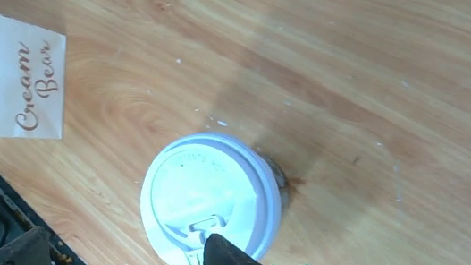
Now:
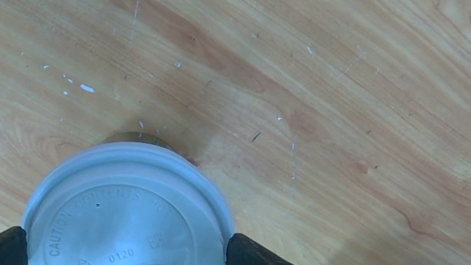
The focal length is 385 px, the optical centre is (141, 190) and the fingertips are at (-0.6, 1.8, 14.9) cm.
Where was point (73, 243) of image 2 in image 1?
[167, 191]
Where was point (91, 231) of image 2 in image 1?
[178, 183]
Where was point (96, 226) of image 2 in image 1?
[179, 178]
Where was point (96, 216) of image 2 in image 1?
[179, 171]
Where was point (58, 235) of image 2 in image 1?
[159, 184]
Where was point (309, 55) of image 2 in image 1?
[404, 88]
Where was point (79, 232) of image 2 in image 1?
[171, 183]
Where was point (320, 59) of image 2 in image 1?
[416, 91]
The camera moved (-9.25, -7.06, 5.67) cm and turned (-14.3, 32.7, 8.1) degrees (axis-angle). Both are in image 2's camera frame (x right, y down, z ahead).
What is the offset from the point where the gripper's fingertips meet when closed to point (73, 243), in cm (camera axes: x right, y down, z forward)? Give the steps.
In image 1: (167, 191)
Lens distortion: small
With the camera's turn undone = (167, 191) rotated by (14.3, -32.7, -8.1) degrees = (-83, 97)
Shift in x = -83 - 73 = -156 px
Pixels from centre = -83 - 141 = -224 px
Depth = (focal length * move right - pixels from centre * move ahead) / shift = (385 * (-9.25) - (-224) * 5.67) / (-156) = (-3561.25 - (-1270.08)) / (-156) = -2291.17 / (-156) = 14.7 cm
Right of the camera = (x - centre x) * depth / focal length = (73 - 141) * 14.7 / 385 = -2.6 cm
Down from the camera = (y - centre y) * depth / focal length = (243 - 190) * 14.7 / 385 = 2.0 cm
Offset = (right, down, depth) - fingertips = (-2.6, 2.0, 14.7) - (-0.6, 1.8, 14.9) = (-2.0, 0.2, -0.2) cm
Is that point where the fingertips would close? yes
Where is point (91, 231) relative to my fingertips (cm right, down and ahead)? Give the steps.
In image 1: (178, 183)
Lens distortion: small
With the camera's turn undone = (178, 183) rotated by (14.3, -32.7, -8.1) degrees = (-70, 86)
Shift in x = -70 - 91 = -161 px
Pixels from centre = -70 - 141 = -211 px
Depth = (focal length * move right - pixels from centre * move ahead) / shift = (385 * (-9.25) - (-211) * 5.67) / (-161) = (-3561.25 - (-1196.37)) / (-161) = -2364.88 / (-161) = 14.7 cm
Right of the camera = (x - centre x) * depth / focal length = (91 - 141) * 14.7 / 385 = -1.9 cm
Down from the camera = (y - centre y) * depth / focal length = (231 - 190) * 14.7 / 385 = 1.6 cm
Offset = (right, down, depth) - fingertips = (-1.9, 1.6, 14.7) - (-0.6, 1.8, 14.9) = (-1.3, -0.2, -0.2) cm
Is that point where the fingertips would close? yes
